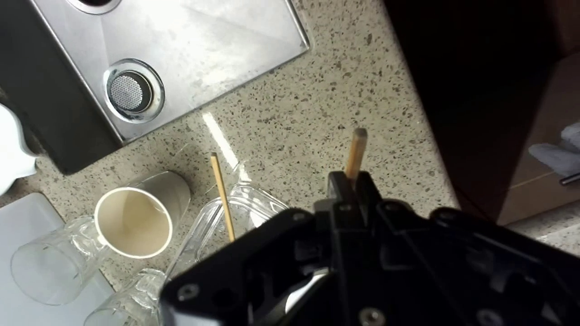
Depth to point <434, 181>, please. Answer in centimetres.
43 cm from the camera.
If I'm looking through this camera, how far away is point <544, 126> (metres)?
0.72 m from the camera.
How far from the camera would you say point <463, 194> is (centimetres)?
Maybe 64 cm.
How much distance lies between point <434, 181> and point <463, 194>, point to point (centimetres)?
My estimate is 26 cm.
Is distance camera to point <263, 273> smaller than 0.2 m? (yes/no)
yes
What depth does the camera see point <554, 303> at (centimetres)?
Roughly 9 cm.
